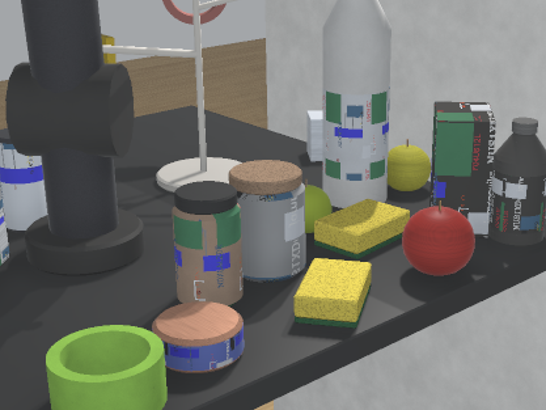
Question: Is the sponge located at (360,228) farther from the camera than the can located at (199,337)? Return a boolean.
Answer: True

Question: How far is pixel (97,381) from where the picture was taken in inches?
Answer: About 29.8 inches.

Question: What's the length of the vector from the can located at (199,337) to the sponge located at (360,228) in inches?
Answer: About 12.3 inches.

